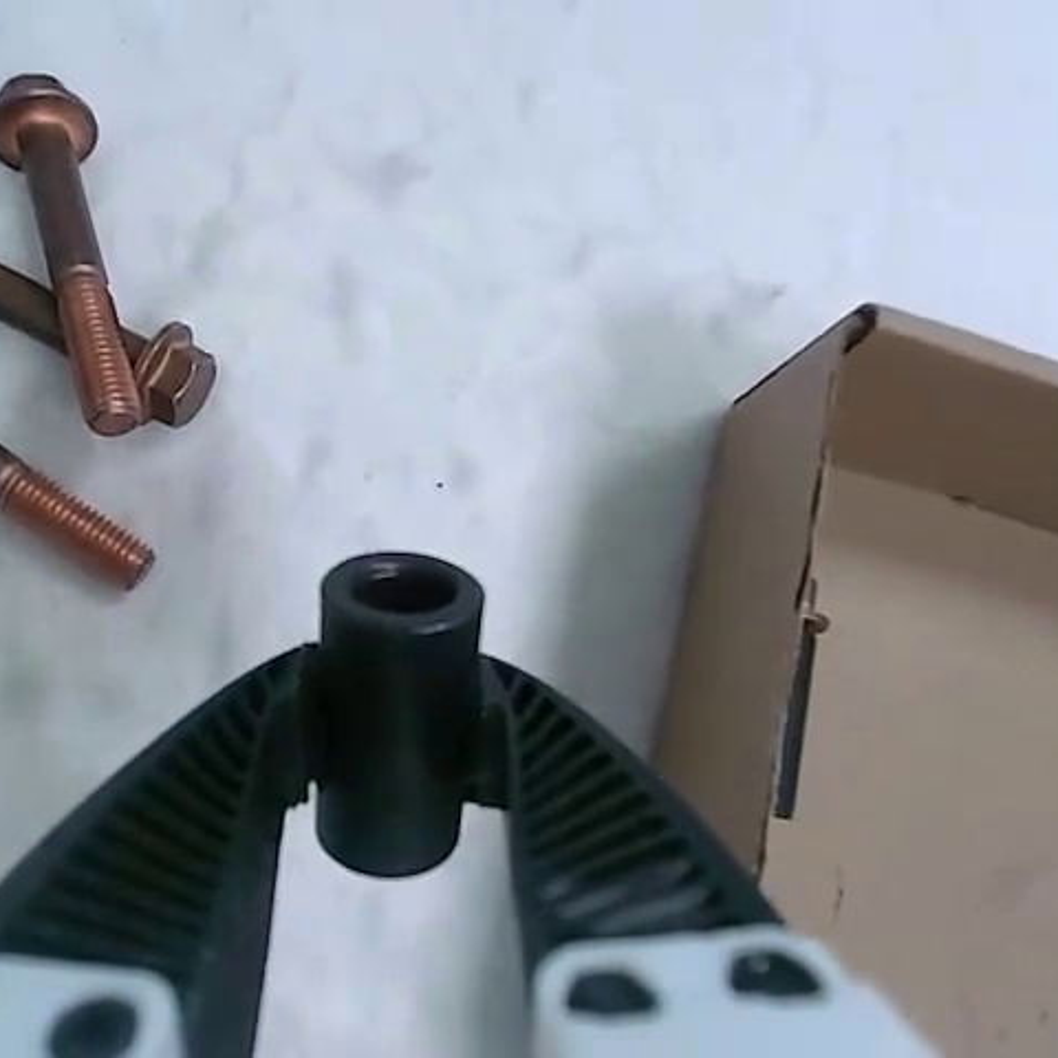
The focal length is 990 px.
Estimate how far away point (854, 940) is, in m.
0.194
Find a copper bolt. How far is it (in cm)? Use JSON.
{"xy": [42, 131], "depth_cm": 19.2}
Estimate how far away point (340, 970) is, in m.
0.178
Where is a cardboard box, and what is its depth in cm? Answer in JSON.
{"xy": [904, 616], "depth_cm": 21.2}
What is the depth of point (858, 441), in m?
0.208
